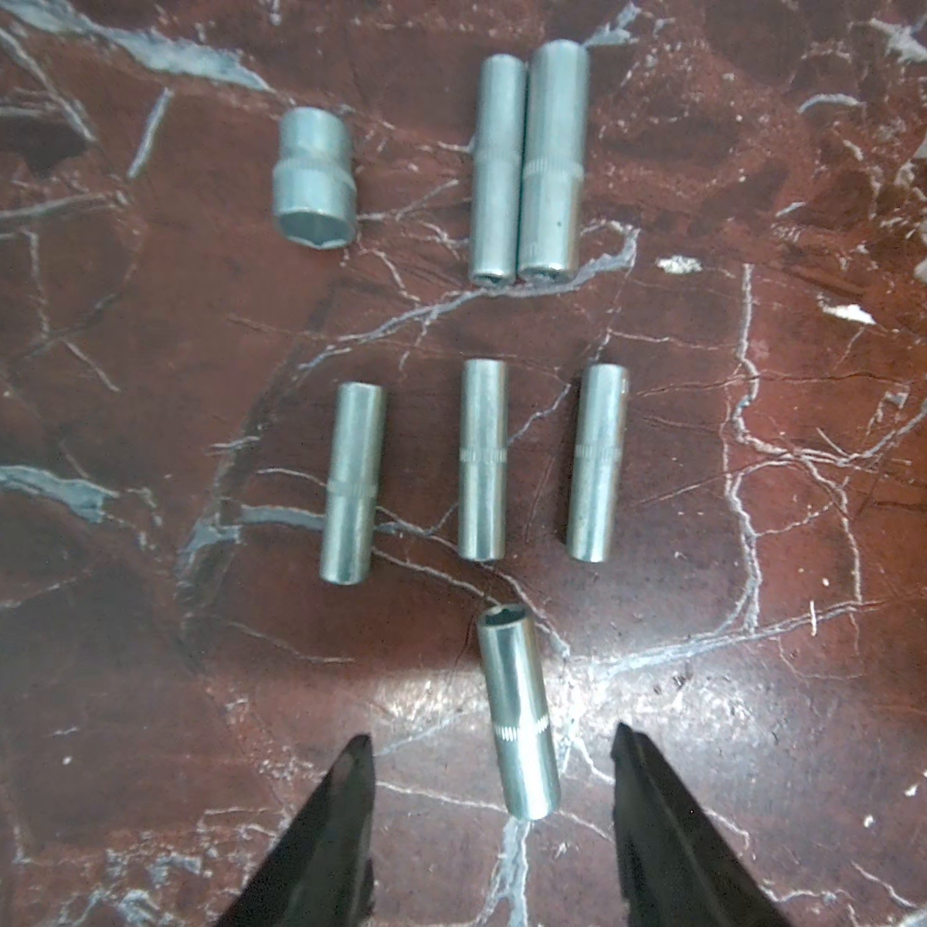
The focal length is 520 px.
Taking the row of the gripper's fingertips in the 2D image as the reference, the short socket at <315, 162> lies above it.
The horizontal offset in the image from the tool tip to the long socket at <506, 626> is 0.1 inches right.
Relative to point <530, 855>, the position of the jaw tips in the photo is higher.
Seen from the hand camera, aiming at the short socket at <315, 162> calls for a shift up.
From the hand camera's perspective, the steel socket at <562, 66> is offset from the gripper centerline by 4.3 inches up.
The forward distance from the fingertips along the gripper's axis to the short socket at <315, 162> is 2.6 inches.
